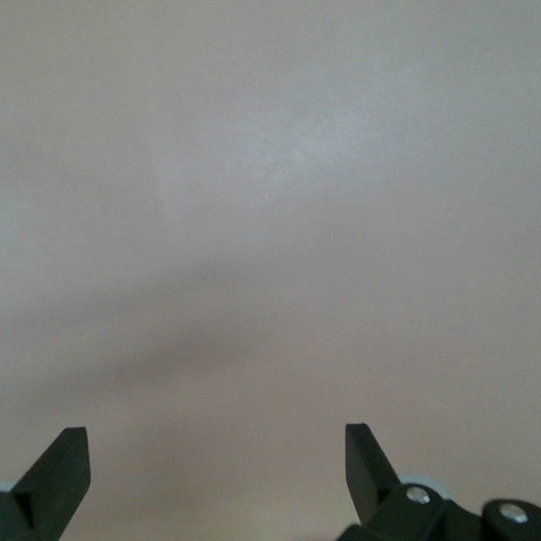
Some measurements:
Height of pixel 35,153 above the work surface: 0.0cm
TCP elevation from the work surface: 46.9cm
